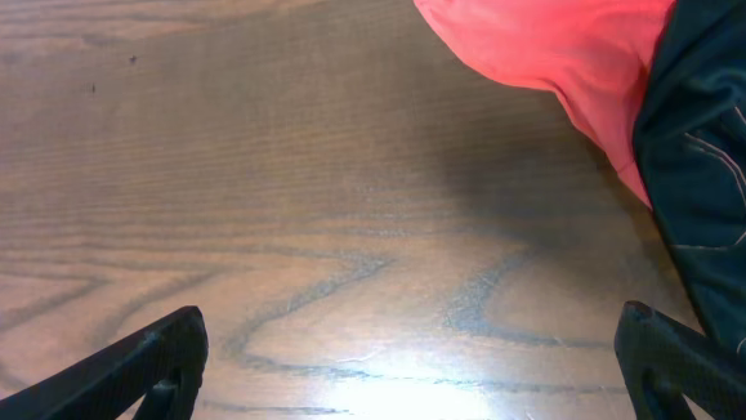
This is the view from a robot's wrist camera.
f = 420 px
> how do i move the hand so it points straight at the navy garment near (729,123), left/right and up/down
Measure in centimeters. Round it. Say it as you would aloud.
right: fifteen centimetres and up: two centimetres
> Along the tool's pointing axis, how far past the tip is the navy garment near (729,123) (centimeters)? Round it. Say it as you would aloud.
twelve centimetres
